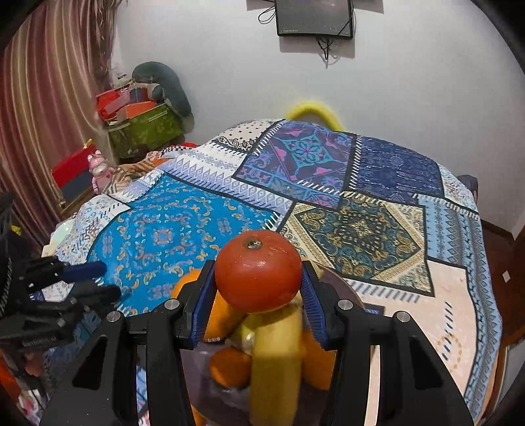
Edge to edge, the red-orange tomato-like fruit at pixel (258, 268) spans 46 millimeters.
